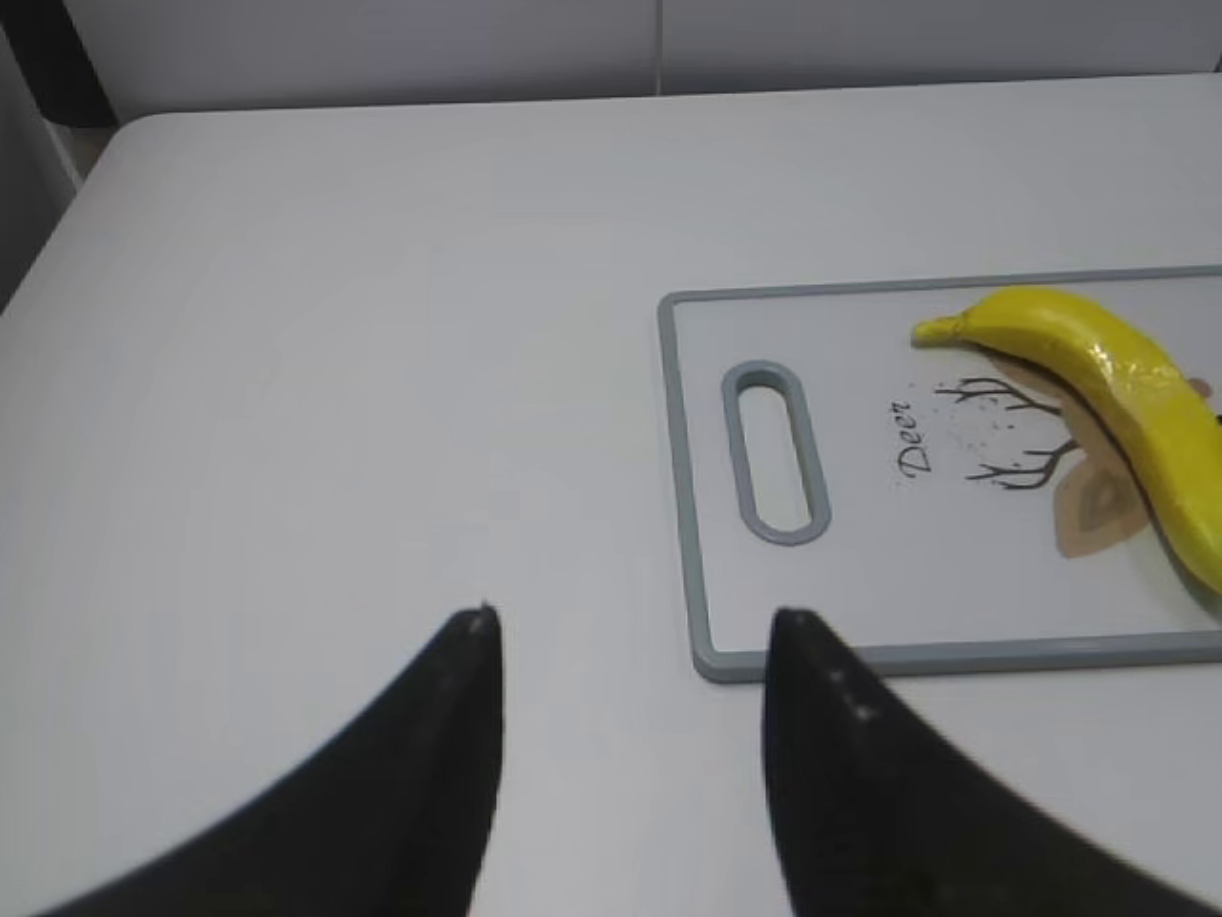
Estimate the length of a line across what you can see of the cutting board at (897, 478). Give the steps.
Actual size ≈ 20.1 cm
Edge pixels: (676, 488), (1127, 468)
Apparent size = √((1127 − 676)² + (488 − 468)²) = 451 px
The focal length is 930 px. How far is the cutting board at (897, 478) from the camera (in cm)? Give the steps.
Distance = focal length × actual size / apparent size = 930 × 20.1 / 451 = 41.4 cm
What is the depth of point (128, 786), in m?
0.349
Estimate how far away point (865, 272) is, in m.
0.528
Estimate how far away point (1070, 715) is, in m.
0.355
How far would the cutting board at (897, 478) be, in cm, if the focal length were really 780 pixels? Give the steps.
Distance = focal length × actual size / apparent size = 780 × 20.1 / 451 = 34.8 cm
